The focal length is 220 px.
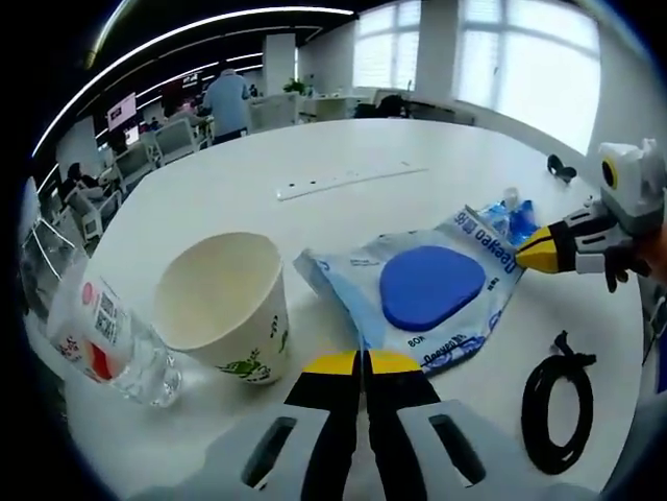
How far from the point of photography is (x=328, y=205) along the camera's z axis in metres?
0.283

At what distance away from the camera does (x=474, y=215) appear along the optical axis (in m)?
0.221

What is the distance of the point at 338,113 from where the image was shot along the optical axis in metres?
2.651

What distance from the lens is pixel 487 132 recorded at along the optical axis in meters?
1.093

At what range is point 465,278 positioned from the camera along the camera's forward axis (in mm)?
178

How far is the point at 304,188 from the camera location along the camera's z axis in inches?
12.57

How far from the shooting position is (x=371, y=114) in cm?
217.6

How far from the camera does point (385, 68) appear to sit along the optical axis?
2589 mm

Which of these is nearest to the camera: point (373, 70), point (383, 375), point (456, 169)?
point (383, 375)

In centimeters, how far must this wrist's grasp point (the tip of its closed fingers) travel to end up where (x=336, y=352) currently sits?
2.9

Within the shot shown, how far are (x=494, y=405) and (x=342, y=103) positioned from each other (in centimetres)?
329.1

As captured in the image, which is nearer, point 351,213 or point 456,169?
point 351,213

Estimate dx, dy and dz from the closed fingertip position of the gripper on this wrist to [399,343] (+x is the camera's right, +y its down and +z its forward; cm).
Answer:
(3.2, 0.7, 1.3)

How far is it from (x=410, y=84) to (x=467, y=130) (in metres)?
2.282

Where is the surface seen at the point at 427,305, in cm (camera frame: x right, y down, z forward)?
(5.4, 3.6, 15.6)

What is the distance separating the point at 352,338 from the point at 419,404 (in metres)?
0.092

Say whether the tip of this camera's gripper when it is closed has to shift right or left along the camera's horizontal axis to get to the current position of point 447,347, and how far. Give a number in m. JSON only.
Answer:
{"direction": "right", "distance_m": 0.067}

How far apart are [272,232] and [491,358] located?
9.92 inches

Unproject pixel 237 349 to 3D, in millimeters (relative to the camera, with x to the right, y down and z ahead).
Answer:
(-50, 39, 78)

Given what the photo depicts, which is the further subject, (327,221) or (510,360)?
(327,221)

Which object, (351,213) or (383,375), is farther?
(351,213)

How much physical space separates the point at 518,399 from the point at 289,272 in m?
0.227

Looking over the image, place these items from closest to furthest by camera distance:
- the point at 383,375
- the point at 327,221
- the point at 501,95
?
the point at 383,375, the point at 327,221, the point at 501,95

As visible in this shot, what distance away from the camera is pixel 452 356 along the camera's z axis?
0.132 meters

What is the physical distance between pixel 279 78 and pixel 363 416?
606.9cm

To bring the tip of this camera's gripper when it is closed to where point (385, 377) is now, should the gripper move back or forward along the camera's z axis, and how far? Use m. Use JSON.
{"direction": "back", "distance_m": 0.041}

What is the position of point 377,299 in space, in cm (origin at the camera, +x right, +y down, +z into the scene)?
(1.7, 3.1, 16.4)
